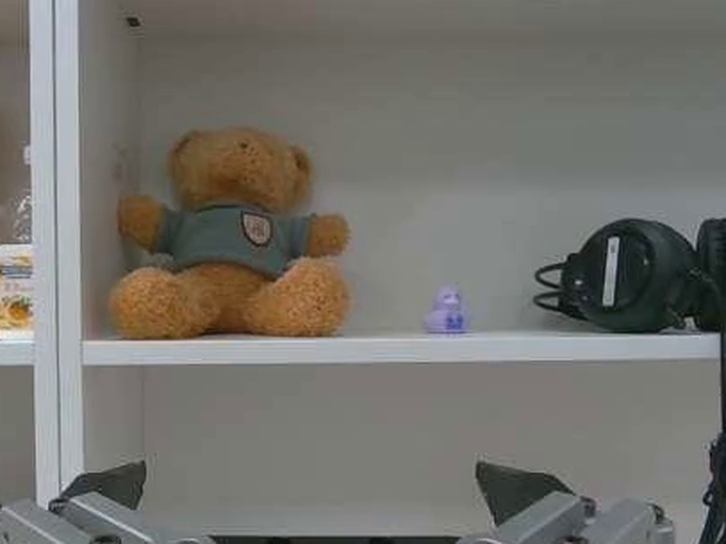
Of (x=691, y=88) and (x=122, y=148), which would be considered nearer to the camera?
(x=122, y=148)

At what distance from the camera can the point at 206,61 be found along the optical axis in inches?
30.60

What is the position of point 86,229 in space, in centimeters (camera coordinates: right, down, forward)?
(-22.4, -3.5, 54.9)

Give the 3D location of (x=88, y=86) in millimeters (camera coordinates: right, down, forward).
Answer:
(-225, -152, 561)

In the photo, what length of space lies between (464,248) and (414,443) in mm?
225

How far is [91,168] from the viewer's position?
56.7 cm

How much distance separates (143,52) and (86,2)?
0.691ft

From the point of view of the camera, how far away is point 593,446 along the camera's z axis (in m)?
0.808

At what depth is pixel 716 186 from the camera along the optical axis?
84.2cm

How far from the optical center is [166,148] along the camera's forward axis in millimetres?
768

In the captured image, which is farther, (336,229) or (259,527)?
(259,527)

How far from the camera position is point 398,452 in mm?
784

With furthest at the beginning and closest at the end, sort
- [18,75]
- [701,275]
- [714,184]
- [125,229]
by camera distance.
[714,184] > [18,75] > [125,229] > [701,275]

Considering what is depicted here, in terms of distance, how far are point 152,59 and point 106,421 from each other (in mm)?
410

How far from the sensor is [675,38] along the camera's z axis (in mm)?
839

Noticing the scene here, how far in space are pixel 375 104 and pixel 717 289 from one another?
39.4 cm

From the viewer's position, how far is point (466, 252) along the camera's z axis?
0.806m

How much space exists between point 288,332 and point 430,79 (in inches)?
14.66

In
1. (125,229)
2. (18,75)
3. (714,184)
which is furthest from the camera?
(714,184)

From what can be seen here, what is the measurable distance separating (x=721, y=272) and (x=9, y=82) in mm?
733

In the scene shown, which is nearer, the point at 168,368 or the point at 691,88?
the point at 168,368

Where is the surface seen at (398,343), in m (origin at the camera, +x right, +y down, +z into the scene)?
(0.027, 0.057, 0.554)

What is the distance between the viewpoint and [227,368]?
30.22 inches
